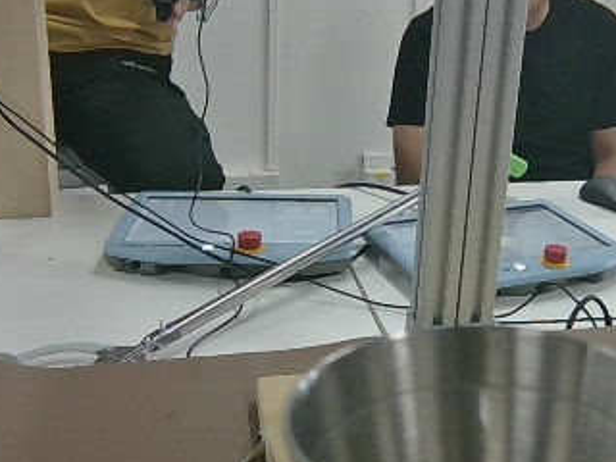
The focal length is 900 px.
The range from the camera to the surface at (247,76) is 2556 mm.
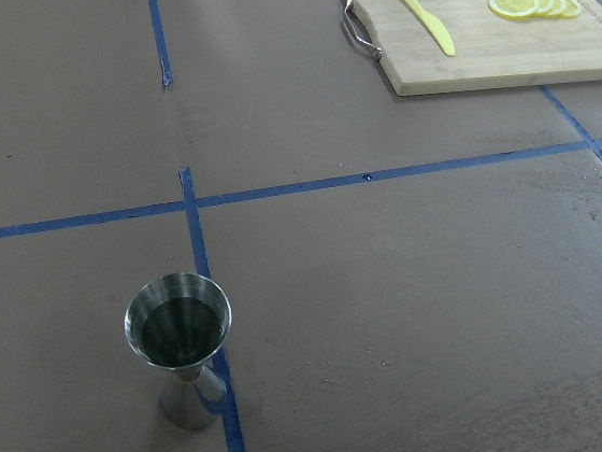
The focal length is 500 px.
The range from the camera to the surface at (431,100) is 523 mm.
